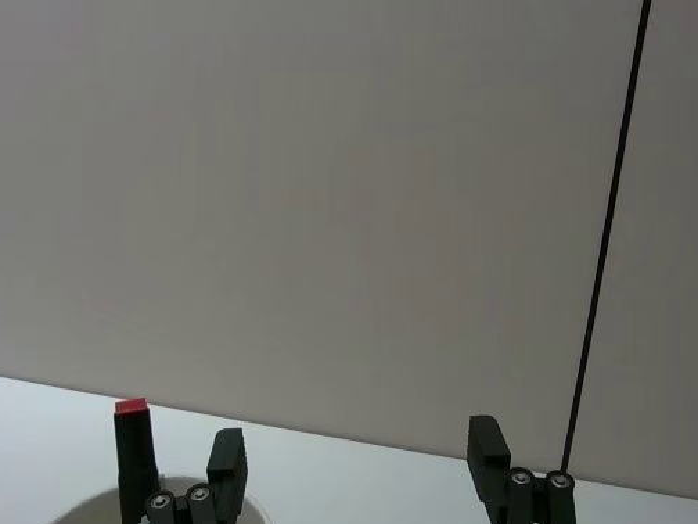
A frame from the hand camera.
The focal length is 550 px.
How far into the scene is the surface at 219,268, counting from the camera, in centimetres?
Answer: 41.8 cm
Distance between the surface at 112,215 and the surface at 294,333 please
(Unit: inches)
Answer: 6.7 in
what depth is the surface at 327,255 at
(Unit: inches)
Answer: 15.4 in
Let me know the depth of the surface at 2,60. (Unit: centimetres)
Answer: 40.0 cm
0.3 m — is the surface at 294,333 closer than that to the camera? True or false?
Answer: false
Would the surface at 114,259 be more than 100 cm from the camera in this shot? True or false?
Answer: false
